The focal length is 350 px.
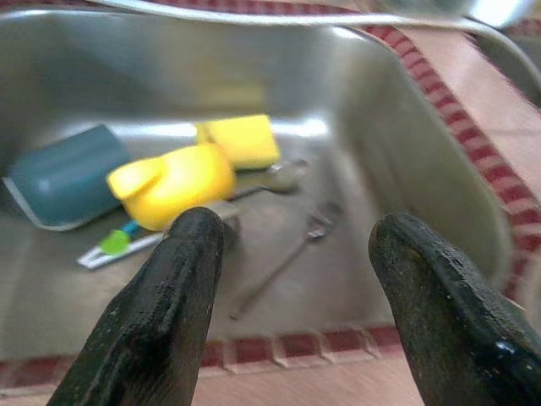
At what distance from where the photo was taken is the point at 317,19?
337mm

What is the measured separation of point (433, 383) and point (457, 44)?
0.35 m

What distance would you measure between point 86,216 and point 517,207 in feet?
1.08

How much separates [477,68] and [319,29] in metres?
0.15

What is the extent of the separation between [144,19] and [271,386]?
0.33 m

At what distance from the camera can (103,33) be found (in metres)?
0.32

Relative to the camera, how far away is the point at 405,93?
30.8cm

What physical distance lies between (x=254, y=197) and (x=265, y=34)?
16.8 centimetres

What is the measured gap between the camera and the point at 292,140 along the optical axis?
0.42m

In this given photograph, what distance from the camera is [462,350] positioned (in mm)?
61

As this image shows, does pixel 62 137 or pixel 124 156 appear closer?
pixel 124 156

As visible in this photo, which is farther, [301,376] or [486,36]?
[486,36]

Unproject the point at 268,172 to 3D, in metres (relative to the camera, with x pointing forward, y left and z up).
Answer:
(0.394, 0.004, 0.033)

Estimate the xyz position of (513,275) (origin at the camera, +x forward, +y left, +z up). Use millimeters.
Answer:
(182, -130, -40)

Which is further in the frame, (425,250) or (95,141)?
(95,141)

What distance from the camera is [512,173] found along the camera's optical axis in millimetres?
219

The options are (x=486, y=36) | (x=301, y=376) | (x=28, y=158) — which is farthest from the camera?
(x=486, y=36)

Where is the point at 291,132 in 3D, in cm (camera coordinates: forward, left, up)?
(42.5, -2.4, 8.5)

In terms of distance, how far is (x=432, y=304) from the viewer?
7.0 cm

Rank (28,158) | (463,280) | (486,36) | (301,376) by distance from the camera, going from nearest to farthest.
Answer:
1. (463,280)
2. (301,376)
3. (28,158)
4. (486,36)

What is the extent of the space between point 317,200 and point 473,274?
0.32m

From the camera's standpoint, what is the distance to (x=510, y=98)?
27.7 cm

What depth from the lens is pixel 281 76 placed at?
14.96 inches
